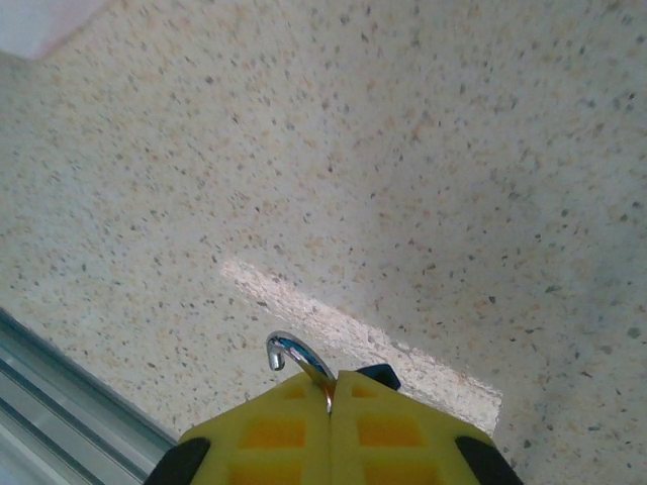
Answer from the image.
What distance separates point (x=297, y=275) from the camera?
about 18 centimeters
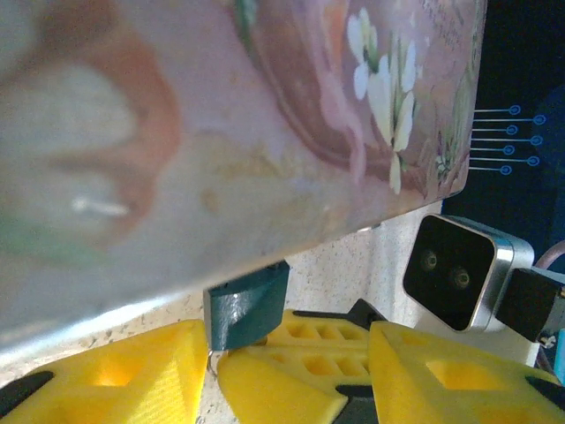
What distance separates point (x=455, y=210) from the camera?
about 66 centimeters
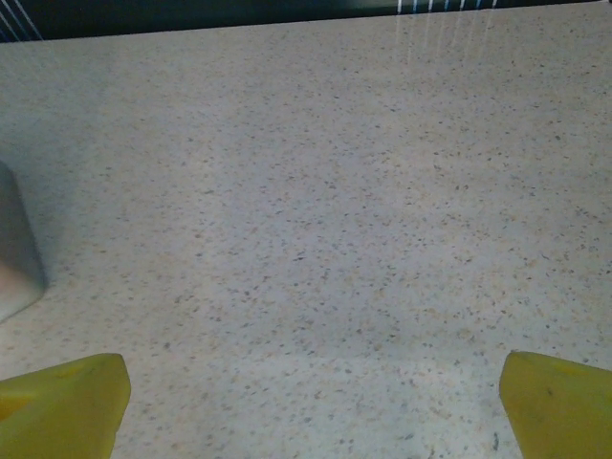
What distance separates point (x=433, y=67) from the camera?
about 38 centimeters
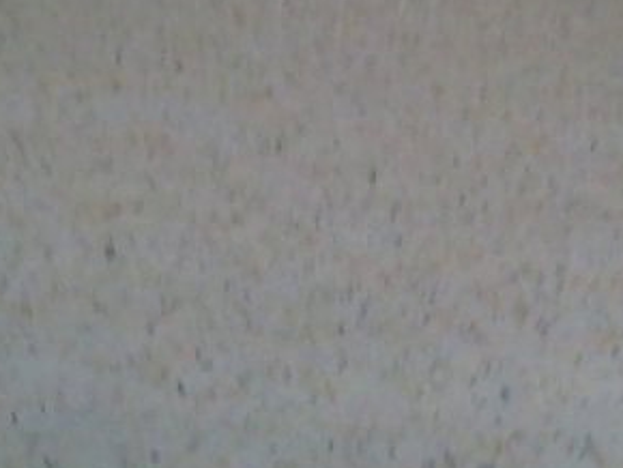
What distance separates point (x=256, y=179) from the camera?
about 29 centimeters
